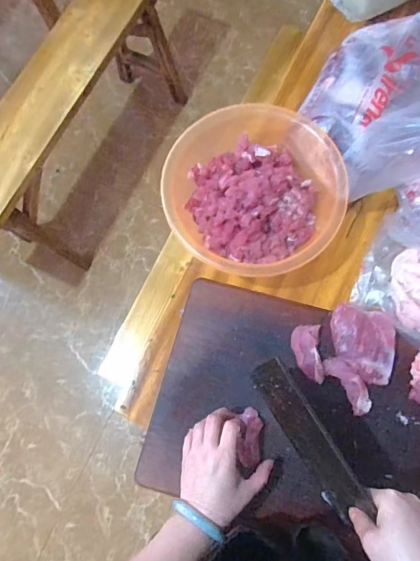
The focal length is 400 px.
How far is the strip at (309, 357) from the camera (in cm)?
53.2
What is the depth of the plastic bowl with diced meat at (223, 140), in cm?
58.0
